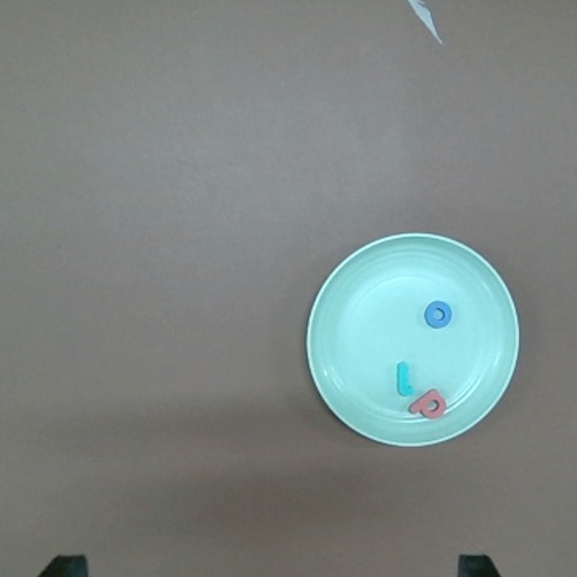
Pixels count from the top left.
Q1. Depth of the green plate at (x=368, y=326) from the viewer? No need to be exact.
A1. ~59 centimeters.

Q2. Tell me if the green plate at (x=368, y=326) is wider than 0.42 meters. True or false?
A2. False.

